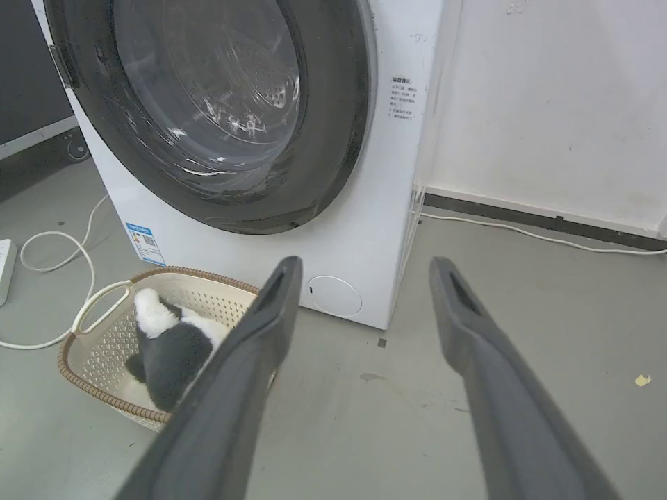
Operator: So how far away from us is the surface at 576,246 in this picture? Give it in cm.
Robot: 92.1 cm
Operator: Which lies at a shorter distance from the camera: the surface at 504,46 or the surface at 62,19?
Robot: the surface at 62,19
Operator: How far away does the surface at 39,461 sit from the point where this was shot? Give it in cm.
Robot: 53.3 cm
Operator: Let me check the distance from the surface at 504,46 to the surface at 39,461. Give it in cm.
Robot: 119.2 cm
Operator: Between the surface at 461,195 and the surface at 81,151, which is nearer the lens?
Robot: the surface at 461,195
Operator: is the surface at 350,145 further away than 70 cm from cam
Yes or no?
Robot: no
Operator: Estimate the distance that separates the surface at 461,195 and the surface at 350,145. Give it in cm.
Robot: 70.6 cm
